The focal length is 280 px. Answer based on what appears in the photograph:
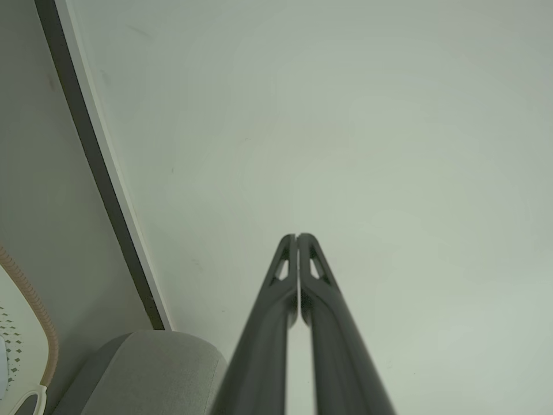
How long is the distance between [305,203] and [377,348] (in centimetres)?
62.9

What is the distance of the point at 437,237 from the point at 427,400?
0.841m

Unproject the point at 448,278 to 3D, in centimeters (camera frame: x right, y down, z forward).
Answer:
(49.9, 20.6, 77.1)

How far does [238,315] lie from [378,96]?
0.756 m

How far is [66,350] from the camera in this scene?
60.8 cm

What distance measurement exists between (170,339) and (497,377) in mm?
1199

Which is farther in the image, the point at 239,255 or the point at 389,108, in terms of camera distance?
the point at 239,255

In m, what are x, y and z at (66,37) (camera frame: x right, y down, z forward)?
(-0.406, -0.329, 0.556)

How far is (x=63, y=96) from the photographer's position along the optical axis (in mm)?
610

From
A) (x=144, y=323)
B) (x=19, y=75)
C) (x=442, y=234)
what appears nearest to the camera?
(x=19, y=75)

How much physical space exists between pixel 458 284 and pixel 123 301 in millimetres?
979

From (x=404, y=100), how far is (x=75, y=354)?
3.012 feet

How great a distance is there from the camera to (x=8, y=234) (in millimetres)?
494

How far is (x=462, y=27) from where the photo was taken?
19.67 inches

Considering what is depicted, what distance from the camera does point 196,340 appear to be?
26.43 inches

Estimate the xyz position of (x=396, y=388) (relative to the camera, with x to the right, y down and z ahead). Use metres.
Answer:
(0.477, 0.723, 1.045)

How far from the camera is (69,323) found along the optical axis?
0.621 m

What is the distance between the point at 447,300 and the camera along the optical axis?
80.8 centimetres

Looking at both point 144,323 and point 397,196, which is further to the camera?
point 144,323

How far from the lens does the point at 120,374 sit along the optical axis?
1.871ft

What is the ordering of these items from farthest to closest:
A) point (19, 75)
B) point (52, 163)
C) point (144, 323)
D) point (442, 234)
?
1. point (144, 323)
2. point (442, 234)
3. point (52, 163)
4. point (19, 75)

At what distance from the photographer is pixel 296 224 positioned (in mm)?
731
